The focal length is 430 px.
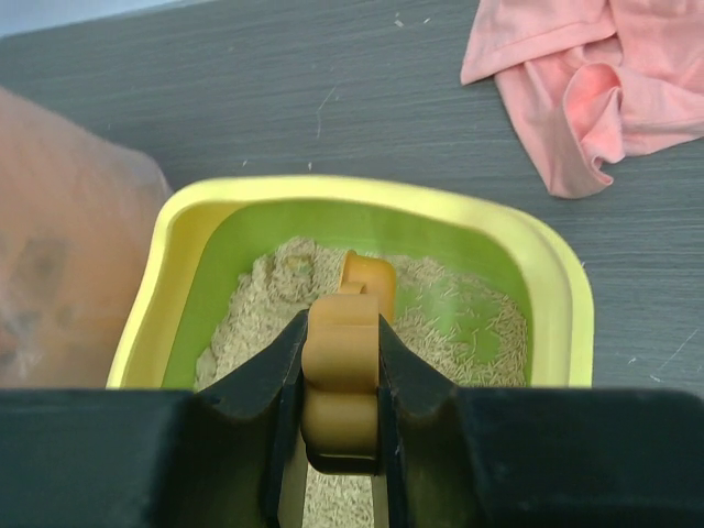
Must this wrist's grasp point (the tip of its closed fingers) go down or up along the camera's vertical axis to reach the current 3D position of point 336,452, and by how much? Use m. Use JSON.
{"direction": "down", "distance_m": 0.025}

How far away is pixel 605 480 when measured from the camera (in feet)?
0.101

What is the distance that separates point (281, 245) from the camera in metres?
0.381

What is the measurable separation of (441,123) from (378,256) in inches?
5.17

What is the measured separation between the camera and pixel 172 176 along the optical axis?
1.496 ft

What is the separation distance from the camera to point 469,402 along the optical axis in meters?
0.038

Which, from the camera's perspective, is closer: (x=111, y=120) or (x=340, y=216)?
(x=340, y=216)

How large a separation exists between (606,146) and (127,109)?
19.38 inches

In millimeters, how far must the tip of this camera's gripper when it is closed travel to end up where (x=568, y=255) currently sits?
163

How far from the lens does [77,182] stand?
26.6 cm

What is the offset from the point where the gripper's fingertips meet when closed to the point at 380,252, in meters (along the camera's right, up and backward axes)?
(0.031, 0.032, -0.212)

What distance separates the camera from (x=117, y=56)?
0.528 meters

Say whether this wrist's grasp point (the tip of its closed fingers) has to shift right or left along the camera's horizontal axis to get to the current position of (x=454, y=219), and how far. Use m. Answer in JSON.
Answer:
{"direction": "right", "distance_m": 0.055}

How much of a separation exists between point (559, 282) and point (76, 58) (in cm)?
63.4

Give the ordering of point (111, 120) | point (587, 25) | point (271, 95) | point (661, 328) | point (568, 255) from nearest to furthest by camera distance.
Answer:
1. point (568, 255)
2. point (661, 328)
3. point (587, 25)
4. point (271, 95)
5. point (111, 120)

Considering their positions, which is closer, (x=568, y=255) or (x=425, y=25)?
(x=568, y=255)

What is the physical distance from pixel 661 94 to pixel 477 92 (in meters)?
0.133

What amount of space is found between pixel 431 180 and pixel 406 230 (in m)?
0.059

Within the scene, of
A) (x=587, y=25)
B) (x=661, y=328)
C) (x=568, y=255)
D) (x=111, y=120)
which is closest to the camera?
(x=568, y=255)

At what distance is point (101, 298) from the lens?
277 millimetres

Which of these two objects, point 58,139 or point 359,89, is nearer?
point 58,139

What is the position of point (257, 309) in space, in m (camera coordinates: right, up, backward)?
(-0.074, -0.034, -0.365)

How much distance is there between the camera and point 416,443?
2.11 inches

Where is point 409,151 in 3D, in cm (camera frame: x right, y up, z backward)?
(5.6, 10.4, -38.1)

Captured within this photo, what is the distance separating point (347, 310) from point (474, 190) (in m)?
0.271

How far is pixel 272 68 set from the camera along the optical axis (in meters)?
0.449

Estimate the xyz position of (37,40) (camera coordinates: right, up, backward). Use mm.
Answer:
(-422, 313, -586)
